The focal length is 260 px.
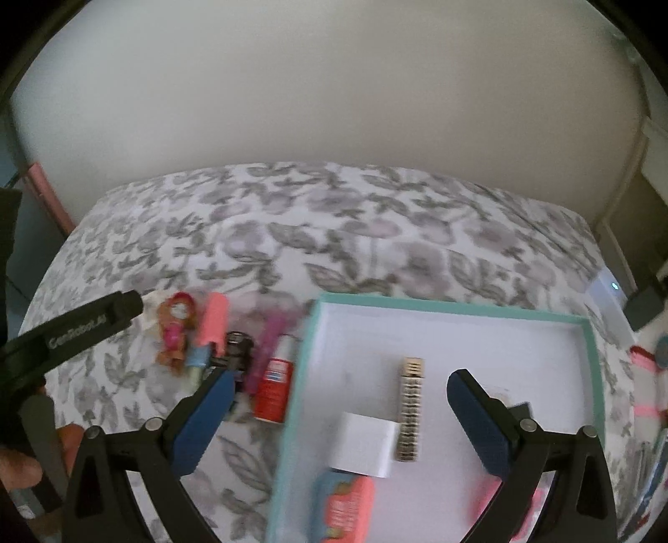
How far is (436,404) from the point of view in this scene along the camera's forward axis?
0.187 m

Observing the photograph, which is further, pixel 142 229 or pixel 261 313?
pixel 142 229

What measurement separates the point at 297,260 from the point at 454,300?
17.2cm

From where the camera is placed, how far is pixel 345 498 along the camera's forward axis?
13.6cm

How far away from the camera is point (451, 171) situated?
38.5 centimetres

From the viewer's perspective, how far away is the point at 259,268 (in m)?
0.280

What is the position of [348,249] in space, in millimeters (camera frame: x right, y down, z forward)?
(11, -48, 277)

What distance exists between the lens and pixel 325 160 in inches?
16.74

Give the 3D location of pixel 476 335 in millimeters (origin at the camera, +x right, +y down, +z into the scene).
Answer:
(128, 38, 214)

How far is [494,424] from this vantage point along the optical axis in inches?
2.51

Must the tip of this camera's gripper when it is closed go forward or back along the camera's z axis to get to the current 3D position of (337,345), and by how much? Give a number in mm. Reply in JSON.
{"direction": "forward", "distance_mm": 93}

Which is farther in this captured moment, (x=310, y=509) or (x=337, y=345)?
(x=337, y=345)

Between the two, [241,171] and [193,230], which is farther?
[241,171]

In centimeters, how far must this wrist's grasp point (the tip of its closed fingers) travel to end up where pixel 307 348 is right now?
7.3

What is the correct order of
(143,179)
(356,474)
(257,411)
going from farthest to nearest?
1. (143,179)
2. (257,411)
3. (356,474)

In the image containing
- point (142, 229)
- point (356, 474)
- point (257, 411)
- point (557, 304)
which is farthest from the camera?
point (142, 229)

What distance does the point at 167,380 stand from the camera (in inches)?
8.38

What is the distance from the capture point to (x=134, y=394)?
0.202 metres

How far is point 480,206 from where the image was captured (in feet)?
1.035

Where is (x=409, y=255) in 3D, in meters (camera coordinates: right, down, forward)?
(0.075, -0.041, 0.262)

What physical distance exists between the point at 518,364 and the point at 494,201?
0.834 ft

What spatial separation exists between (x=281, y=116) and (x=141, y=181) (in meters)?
0.445

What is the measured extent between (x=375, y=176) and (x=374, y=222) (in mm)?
109

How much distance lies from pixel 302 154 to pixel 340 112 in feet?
0.358

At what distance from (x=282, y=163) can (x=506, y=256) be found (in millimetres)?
385

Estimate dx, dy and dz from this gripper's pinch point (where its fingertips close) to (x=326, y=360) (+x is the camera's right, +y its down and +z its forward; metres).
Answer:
(-0.012, 0.020, 0.087)

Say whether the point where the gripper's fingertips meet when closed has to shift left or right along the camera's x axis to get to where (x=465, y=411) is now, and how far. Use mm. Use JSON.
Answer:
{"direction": "right", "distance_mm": 48}
